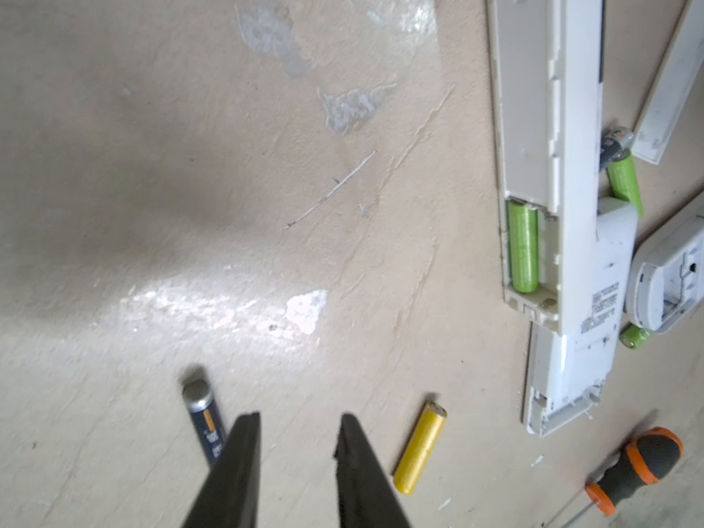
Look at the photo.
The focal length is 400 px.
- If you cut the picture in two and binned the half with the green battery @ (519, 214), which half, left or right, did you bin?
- right
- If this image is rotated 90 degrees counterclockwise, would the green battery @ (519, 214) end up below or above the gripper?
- above
